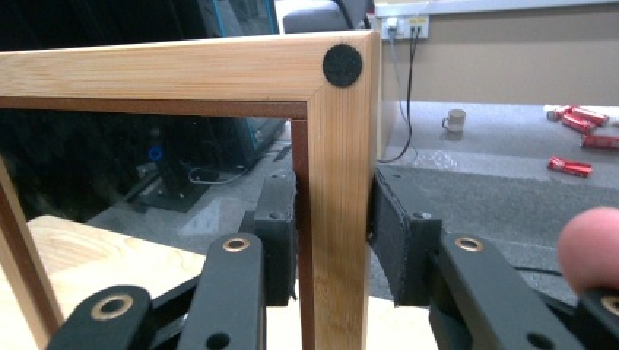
Operator: Taking depth into account, what's the distance between point (x=568, y=212) and point (x=481, y=165)? Give it in cm.
Robot: 37
Operator: Point (x=516, y=137) and point (x=568, y=212): which of them is farther from the lens?
Robot: point (x=516, y=137)
Operator: Based on this photo, what's the distance between point (x=570, y=180) and point (x=447, y=45)? Give it in cm.
Robot: 76
Operator: please estimate depth for point (x=479, y=197)
Give it in cm.
Robot: 129
